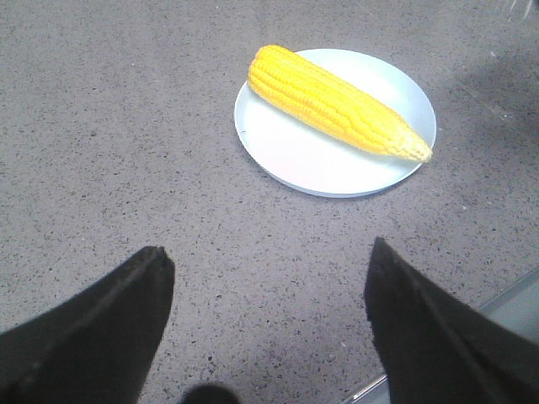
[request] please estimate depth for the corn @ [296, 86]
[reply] 36 cm
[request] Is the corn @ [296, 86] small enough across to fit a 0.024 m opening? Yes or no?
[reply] no
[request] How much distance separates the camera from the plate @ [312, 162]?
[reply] 37 cm
